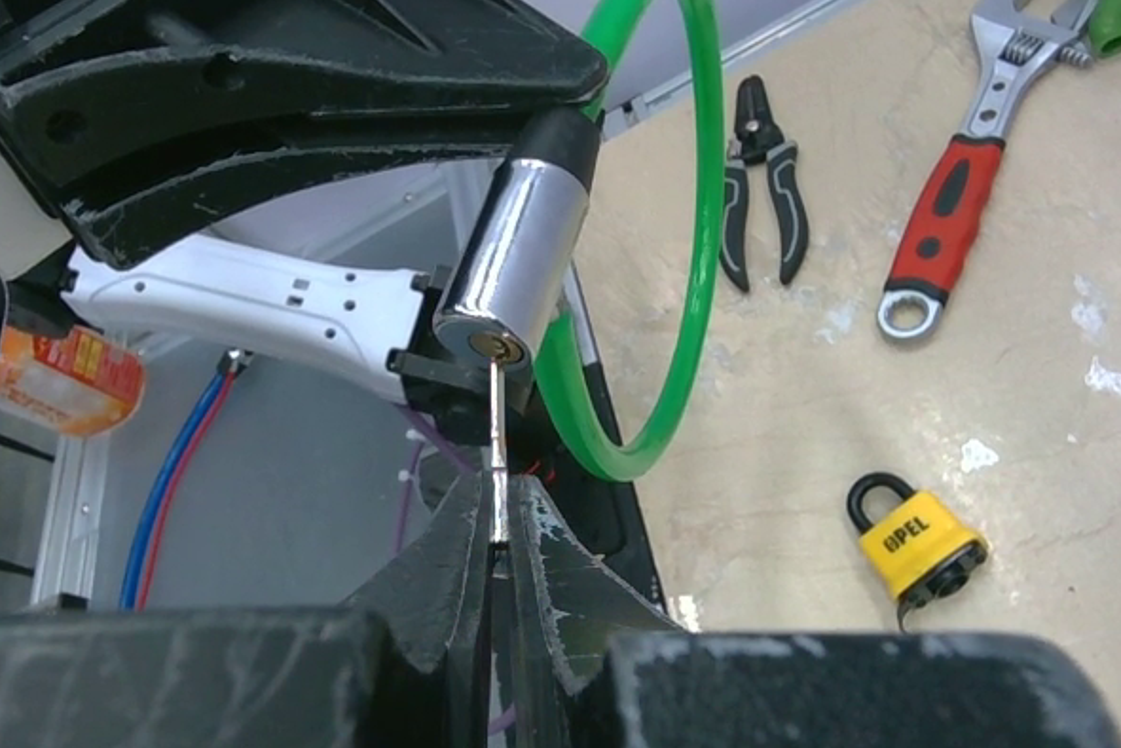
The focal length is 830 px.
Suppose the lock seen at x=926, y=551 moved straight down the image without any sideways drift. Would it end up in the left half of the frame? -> no
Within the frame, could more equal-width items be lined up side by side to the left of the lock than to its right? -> yes
